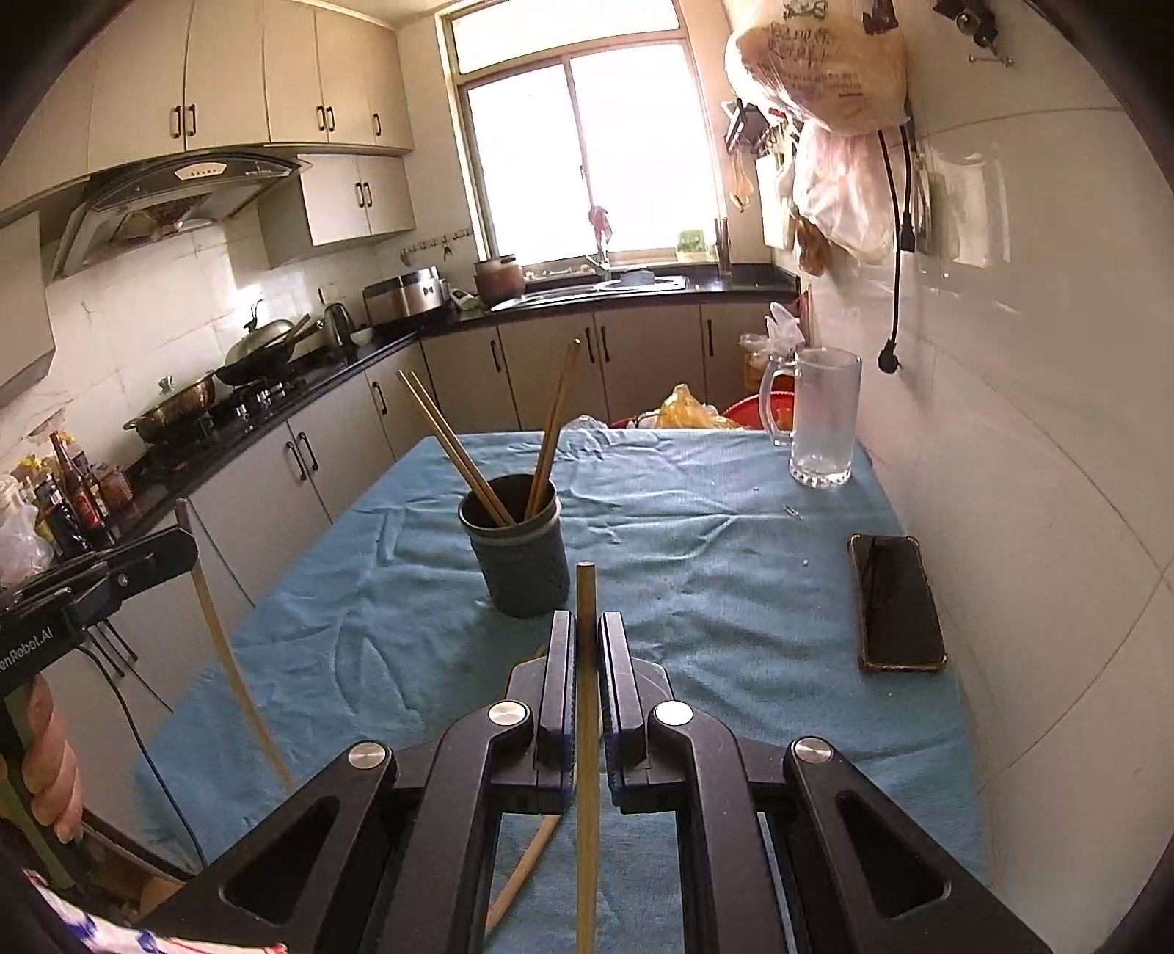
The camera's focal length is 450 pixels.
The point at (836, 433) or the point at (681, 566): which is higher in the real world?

Of the point at (836, 433) and the point at (681, 566), the point at (836, 433) is higher.

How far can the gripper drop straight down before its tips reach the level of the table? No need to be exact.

The fingertips are 18 centimetres off the table.

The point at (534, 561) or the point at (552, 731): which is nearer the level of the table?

Of the point at (534, 561) and the point at (552, 731), the point at (534, 561) is lower.

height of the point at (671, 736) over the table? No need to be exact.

Relative to the table, the height of the point at (671, 736) is 21 centimetres.

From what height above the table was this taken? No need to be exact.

The lens's height over the table is 28 centimetres.

